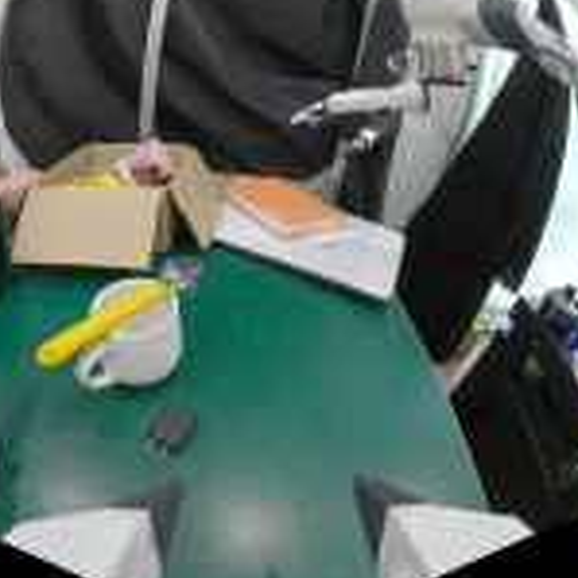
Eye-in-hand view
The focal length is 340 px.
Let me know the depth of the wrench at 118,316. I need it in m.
0.272 meters.

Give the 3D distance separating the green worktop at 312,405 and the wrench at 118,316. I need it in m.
0.220 meters.

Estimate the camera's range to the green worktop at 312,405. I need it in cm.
35.3 centimeters.

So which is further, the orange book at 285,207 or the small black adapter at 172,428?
The orange book.

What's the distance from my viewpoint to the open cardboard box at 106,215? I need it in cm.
42.1 centimeters.

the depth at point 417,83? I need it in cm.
37.9 centimeters.

